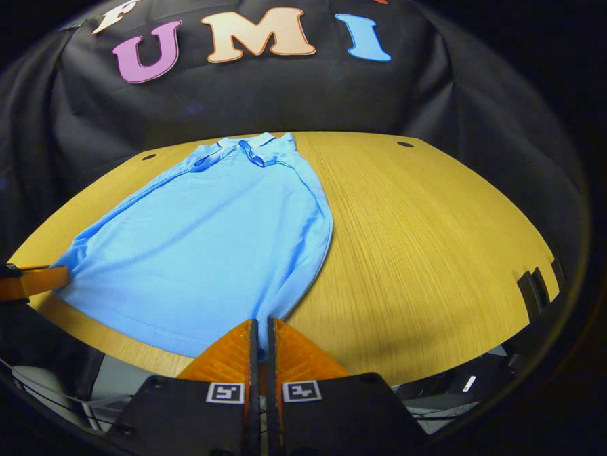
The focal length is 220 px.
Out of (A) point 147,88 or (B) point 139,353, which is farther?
(A) point 147,88

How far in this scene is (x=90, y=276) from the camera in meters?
0.16

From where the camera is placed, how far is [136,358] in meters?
0.10

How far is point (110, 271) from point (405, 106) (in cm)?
96.7

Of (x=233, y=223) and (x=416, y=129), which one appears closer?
(x=233, y=223)

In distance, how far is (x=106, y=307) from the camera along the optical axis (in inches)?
5.34

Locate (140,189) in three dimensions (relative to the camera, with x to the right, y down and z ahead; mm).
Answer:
(-310, -88, 327)

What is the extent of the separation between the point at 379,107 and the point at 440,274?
0.71 m

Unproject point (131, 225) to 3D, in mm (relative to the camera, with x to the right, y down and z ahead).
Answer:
(-247, -5, 244)

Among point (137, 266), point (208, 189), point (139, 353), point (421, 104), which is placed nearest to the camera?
point (139, 353)

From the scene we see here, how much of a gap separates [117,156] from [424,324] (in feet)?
3.37

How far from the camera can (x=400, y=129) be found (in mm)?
697

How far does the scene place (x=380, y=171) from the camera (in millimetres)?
383

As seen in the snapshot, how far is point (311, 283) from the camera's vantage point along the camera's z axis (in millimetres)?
183

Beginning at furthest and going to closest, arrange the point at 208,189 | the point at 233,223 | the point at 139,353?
the point at 208,189 > the point at 233,223 > the point at 139,353

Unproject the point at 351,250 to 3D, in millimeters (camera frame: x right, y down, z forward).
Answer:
(49, 25, 215)

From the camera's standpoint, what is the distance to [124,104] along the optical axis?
18.18 inches

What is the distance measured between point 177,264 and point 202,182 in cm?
20.9

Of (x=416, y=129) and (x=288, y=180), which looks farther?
(x=416, y=129)

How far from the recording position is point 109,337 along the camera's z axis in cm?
11.1

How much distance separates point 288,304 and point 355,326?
5.7 centimetres

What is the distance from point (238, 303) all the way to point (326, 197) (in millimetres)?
199

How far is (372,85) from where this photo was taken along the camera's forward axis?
57.8 centimetres
